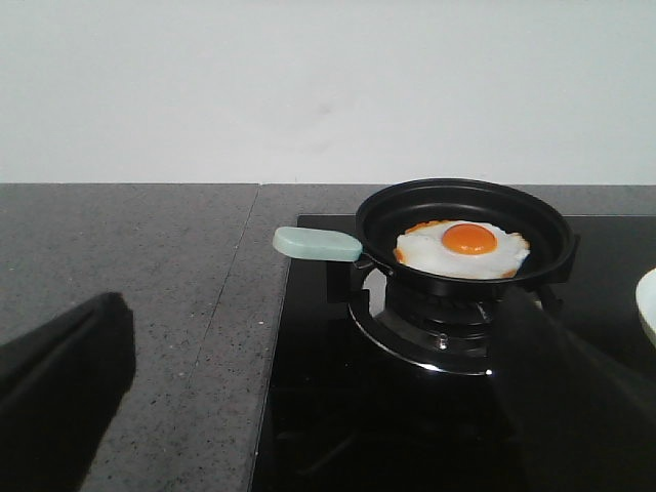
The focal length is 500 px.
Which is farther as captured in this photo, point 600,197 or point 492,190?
point 600,197

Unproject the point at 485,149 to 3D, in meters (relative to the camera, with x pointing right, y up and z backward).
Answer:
(0.206, 0.097, -0.663)

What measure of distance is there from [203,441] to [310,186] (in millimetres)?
413

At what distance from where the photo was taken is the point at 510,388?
0.315 feet

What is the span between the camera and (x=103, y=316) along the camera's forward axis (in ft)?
0.28

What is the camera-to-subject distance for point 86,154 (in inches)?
26.89

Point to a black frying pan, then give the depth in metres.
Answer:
(467, 238), 0.398 metres

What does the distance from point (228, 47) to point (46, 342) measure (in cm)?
58.3

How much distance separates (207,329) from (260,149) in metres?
0.31

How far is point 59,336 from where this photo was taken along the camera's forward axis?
77 millimetres

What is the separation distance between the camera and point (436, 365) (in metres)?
0.37

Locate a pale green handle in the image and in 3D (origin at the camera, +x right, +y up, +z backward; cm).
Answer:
(317, 242), at (-0.8, -1.3, -33.1)

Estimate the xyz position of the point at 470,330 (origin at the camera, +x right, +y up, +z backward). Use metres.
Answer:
(0.110, -0.083, -0.391)

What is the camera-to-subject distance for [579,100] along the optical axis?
2.062 ft

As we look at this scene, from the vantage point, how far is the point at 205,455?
0.32 meters

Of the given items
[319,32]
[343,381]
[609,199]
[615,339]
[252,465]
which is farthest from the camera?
[609,199]

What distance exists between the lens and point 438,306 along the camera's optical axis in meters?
0.39

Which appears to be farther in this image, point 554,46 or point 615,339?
point 554,46

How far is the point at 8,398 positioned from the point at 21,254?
0.55m
